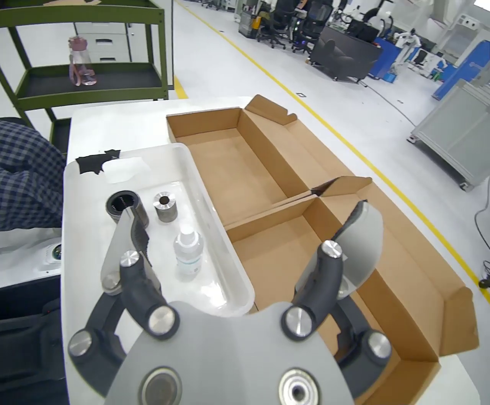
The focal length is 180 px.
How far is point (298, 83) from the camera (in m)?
2.678
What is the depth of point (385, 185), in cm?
160.7
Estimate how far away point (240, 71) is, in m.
2.452
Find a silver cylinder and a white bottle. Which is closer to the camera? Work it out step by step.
Silver cylinder: pixel (164, 201), depth ~ 33.8 cm
White bottle: pixel (188, 244), depth ~ 22.6 cm
Comparison: 22.6 < 33.8
Answer: white bottle
